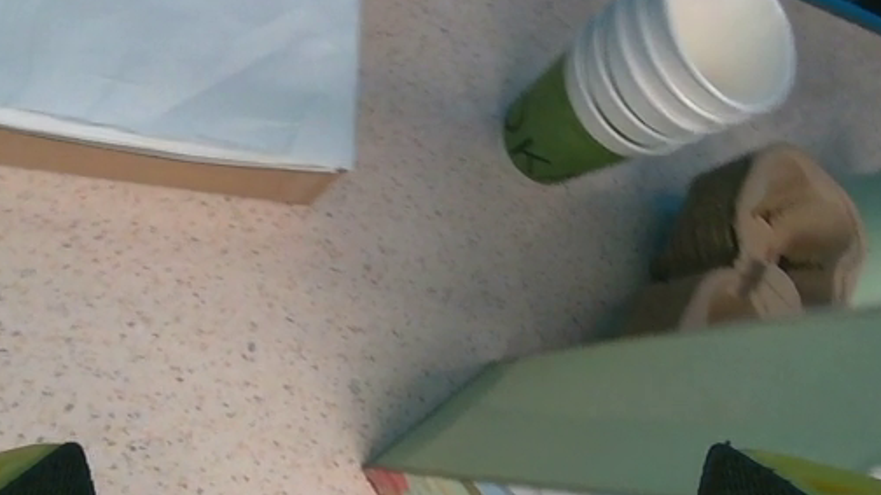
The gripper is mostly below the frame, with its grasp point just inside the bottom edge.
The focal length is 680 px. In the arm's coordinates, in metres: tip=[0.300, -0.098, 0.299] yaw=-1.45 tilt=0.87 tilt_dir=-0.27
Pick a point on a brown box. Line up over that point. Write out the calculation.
Brown box: at (90, 149)
Going straight down, the gripper lands at: (162, 456)
Error right in the picture ~ -0.054 m
Error up in the picture ~ 0.138 m
Picture right, in the arm's axes = (cos(yaw), sin(yaw)) = (cos(-1.45), sin(-1.45)) = (0.121, -0.993)
Picture up, in the arm's axes = (-sin(yaw), cos(yaw)) = (0.993, 0.121)
Move = error right * picture right + error up * picture up = -0.054 * (0.121, -0.993) + 0.138 * (0.993, 0.121) = (0.131, 0.070) m
Goal = tip + move = (0.300, -0.098) + (0.131, 0.070) = (0.431, -0.028) m
Length of the move = sqrt(0.131**2 + 0.070**2) = 0.149 m
Lined up already (within 0.02 m)? 0.149 >= 0.02, so no
